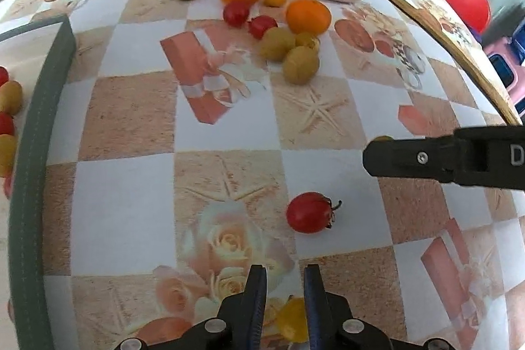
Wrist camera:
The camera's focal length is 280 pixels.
How wide do my fingers need to spread to hold the red cherry tomato at (x=308, y=212) (centimetres)? Just the number.
2.6

Now find how far the small yellow cherry tomato at (x=291, y=319) is from the red cherry tomato at (x=308, y=212). [centimetres] Just the number.
5.5

